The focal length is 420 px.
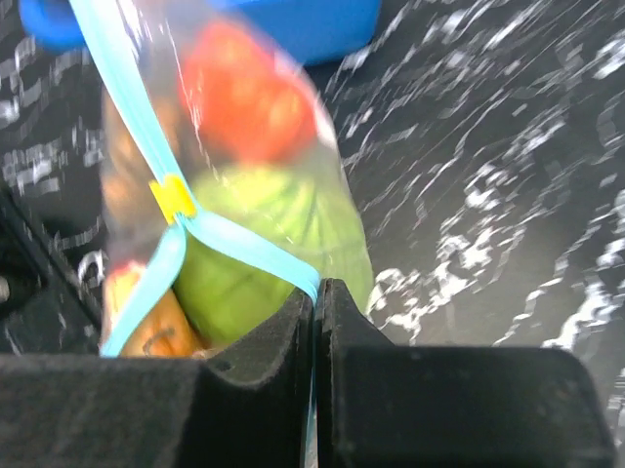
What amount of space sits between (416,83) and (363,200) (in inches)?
5.30

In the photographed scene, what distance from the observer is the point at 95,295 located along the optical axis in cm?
39.3

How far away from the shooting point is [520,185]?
368 mm

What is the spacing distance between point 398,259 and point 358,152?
0.110 meters

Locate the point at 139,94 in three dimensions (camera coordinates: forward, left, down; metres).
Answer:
(0.127, 0.050, -0.041)

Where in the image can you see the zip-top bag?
[322, 210]

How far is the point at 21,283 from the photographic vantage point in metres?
0.404

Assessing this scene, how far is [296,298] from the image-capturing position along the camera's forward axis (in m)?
0.126

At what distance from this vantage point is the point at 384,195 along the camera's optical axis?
0.383m

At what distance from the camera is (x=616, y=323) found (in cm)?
32.3

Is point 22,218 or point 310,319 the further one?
point 22,218

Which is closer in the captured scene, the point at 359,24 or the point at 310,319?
the point at 310,319

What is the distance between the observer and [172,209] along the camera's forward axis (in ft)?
0.420

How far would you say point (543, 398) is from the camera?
3.0 cm

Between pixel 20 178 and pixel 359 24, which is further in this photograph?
pixel 20 178

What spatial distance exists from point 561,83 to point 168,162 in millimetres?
408

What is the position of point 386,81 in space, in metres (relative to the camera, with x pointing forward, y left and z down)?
(0.420, -0.074, -0.153)

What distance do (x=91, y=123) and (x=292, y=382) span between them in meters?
0.451
